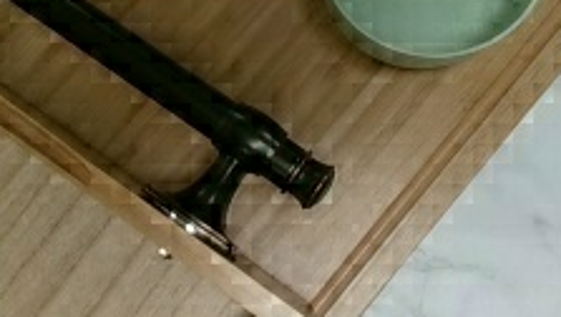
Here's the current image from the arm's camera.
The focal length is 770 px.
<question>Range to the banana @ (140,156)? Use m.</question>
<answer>I can't spot any banana.</answer>
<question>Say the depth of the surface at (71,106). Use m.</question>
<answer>0.435m</answer>
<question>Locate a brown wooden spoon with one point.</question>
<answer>I don't see the brown wooden spoon anywhere in the frame.</answer>
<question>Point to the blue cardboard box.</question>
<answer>I don't see a blue cardboard box.</answer>
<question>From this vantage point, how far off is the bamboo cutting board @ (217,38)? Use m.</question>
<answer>0.439m</answer>
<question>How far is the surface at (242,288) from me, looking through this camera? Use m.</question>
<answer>0.327m</answer>
